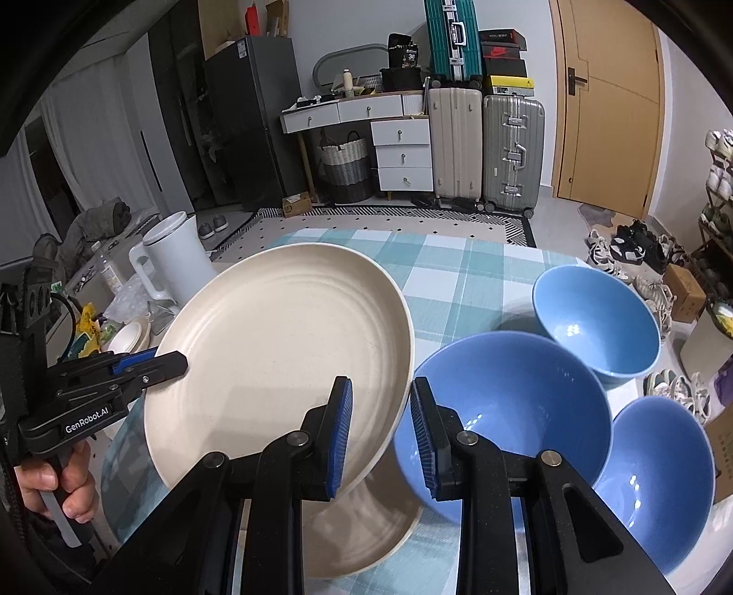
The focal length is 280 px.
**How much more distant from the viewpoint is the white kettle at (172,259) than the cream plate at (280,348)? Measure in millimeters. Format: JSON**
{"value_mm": 407}

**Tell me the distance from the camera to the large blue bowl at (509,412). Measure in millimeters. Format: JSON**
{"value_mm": 272}

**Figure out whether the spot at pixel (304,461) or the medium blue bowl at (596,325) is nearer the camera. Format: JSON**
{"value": "spot at pixel (304,461)"}

